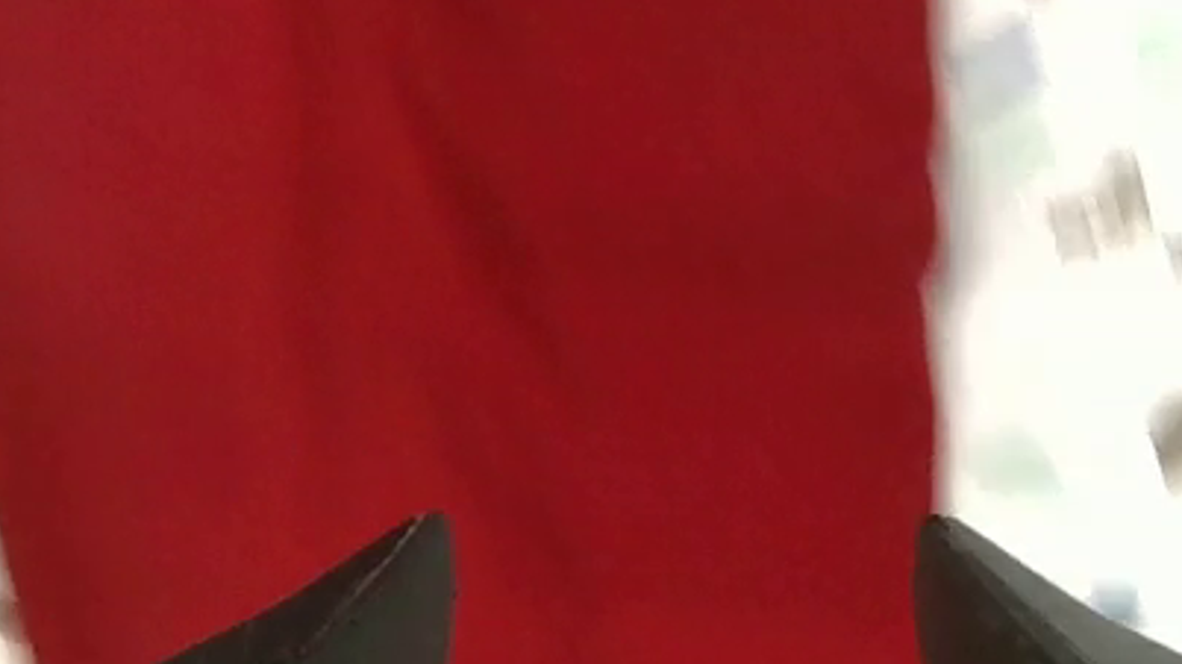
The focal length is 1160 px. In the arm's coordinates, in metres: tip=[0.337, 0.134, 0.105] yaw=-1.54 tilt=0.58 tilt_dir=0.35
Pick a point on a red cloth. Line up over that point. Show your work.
Red cloth: at (404, 69)
Going straight down, the gripper lands at: (770, 357)
Gap right in the image ~ -0.072 m
Gap up in the image ~ 0.053 m
Image right, in the arm's axes = (cos(yaw), sin(yaw)) = (cos(-1.54), sin(-1.54)) = (0.031, -1.000)
Image up, in the arm's axes = (-sin(yaw), cos(yaw)) = (1.000, 0.031)
Move = gap right * image right + gap up * image up = -0.072 * (0.031, -1.000) + 0.053 * (1.000, 0.031) = (0.051, 0.074) m
Target = tip + move = (0.337, 0.134) + (0.051, 0.074) = (0.388, 0.208) m
Distance to move = sqrt(0.051**2 + 0.074**2) = 0.090 m
Lined up before moving (within 0.02 m)? 0.090 >= 0.02, so no
